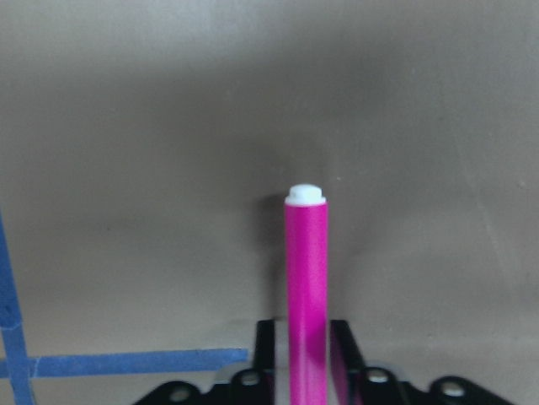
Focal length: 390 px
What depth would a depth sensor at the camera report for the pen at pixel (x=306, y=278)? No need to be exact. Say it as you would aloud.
fourteen centimetres
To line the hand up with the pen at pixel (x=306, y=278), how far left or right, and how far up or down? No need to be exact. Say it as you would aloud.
zero centimetres right, three centimetres up
